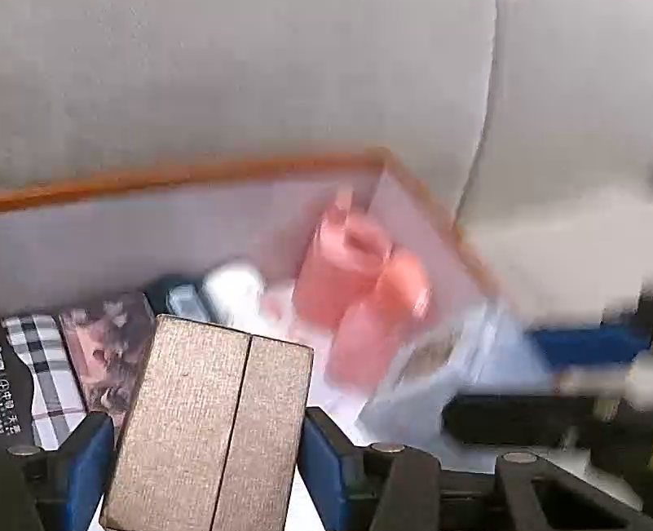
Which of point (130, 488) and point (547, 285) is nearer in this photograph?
point (130, 488)

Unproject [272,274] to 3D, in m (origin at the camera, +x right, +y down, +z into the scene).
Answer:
(-0.038, 0.006, 0.433)

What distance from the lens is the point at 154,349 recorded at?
14.1 centimetres

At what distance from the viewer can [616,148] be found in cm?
69.9

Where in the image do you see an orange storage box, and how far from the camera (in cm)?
(143, 183), 32.5 cm

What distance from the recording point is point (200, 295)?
0.404 metres

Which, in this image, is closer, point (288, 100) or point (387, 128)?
point (288, 100)

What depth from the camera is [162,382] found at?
0.451 ft

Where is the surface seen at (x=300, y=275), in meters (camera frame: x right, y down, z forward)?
(-0.018, 0.007, 0.417)

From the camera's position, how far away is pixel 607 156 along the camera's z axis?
2.281 ft

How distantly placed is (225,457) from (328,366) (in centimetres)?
26.4

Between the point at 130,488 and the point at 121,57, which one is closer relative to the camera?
the point at 130,488

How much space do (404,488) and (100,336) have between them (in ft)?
1.010

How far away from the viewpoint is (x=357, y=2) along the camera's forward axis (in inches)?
16.53

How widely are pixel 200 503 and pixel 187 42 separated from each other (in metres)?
0.311

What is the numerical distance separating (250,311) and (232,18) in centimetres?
19.5

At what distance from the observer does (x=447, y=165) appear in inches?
21.46

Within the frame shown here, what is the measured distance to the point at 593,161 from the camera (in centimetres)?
68.3
